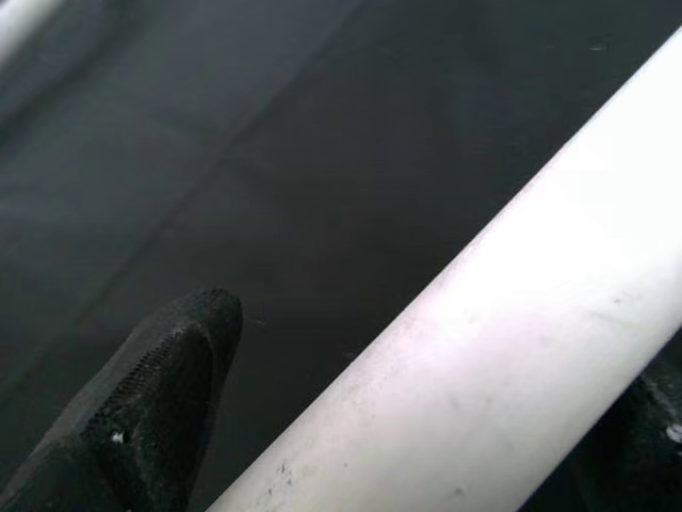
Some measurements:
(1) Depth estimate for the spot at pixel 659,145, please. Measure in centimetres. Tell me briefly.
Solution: Around 6.7 centimeters.
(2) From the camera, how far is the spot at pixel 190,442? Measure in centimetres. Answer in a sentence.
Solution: It's roughly 7.3 centimeters from the lens.
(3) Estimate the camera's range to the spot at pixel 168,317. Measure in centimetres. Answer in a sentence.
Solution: It's roughly 7.8 centimeters from the lens.
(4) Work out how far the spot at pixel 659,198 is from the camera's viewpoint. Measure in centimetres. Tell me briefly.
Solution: 6.3 centimeters, roughly.
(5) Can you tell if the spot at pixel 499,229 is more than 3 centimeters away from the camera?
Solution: Yes.
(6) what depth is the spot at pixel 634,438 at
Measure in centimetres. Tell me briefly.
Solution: Around 6.4 centimeters.
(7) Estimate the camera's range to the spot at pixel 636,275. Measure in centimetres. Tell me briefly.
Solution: Somewhere near 6.1 centimeters.
